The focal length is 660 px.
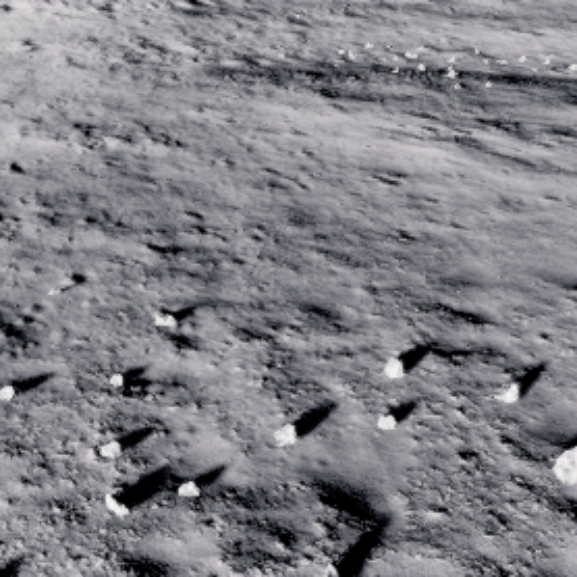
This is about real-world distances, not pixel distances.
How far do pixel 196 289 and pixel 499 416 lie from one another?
17.9 ft

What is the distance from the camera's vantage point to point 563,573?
17.0ft

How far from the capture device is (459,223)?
1284cm

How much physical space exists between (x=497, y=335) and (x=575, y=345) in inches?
42.7

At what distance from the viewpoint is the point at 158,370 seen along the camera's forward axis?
8945 mm

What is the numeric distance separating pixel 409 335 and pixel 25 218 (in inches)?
335

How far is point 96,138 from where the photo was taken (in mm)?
19399

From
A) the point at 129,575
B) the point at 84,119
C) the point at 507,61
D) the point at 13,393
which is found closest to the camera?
the point at 129,575

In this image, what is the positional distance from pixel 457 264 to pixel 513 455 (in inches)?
197

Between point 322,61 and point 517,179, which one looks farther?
point 322,61

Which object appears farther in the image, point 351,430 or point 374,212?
point 374,212

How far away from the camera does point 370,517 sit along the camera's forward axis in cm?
609

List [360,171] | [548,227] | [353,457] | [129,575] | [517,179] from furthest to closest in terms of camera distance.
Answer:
[360,171], [517,179], [548,227], [353,457], [129,575]

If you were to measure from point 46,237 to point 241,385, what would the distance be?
6.43 meters

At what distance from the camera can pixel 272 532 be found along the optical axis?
6.08m

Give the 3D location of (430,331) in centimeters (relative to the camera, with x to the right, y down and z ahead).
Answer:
(202, 61, 924)

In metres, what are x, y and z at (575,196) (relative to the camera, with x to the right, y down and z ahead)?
(6.07, -1.92, 13.78)

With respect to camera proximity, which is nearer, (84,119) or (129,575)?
(129,575)

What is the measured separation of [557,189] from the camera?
14193mm

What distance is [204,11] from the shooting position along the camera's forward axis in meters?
38.8

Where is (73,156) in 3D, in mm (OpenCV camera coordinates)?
(-4921, -2905, 17933)

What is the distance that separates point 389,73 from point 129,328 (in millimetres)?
19486

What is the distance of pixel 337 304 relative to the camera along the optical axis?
1020cm
